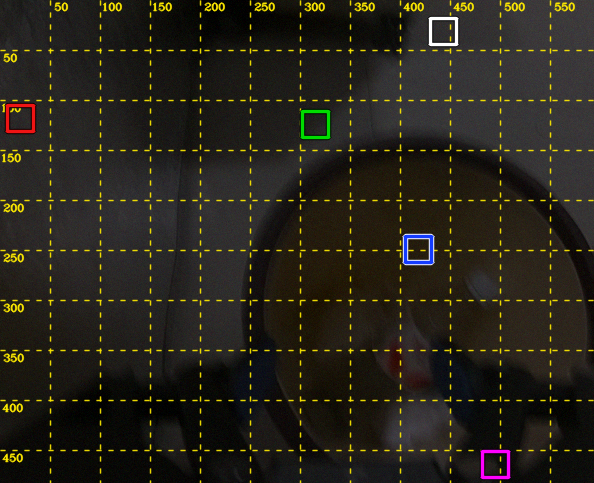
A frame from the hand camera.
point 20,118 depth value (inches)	7
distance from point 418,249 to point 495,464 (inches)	13
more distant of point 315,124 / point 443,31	point 443,31
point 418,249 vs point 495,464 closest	point 495,464
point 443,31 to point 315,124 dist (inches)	15
